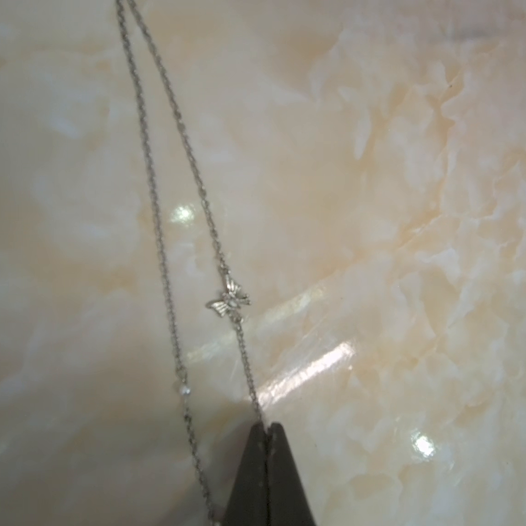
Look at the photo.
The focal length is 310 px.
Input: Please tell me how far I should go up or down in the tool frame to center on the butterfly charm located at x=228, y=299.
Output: Up: 0.036 meters
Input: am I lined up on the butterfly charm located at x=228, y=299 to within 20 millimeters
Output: No
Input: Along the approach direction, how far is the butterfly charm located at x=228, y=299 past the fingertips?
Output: 0.021 meters
